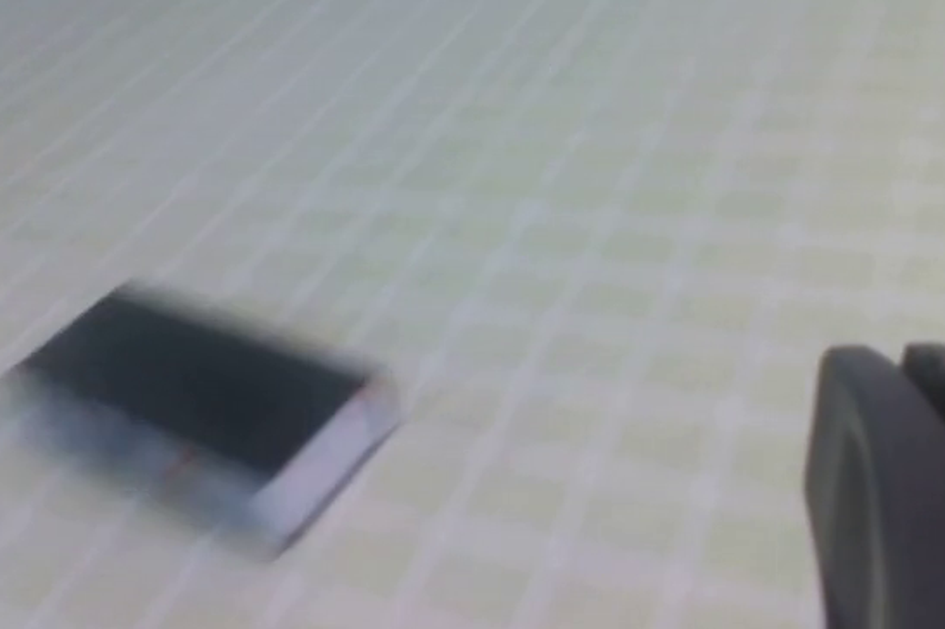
1. Let's figure out how wide the case is. Measure in inches. Just the number.
3.3
